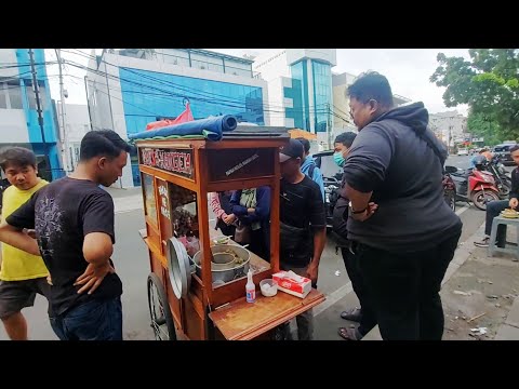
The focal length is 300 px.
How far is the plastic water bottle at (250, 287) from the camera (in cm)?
188.5
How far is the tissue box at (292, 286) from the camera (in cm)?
191.2
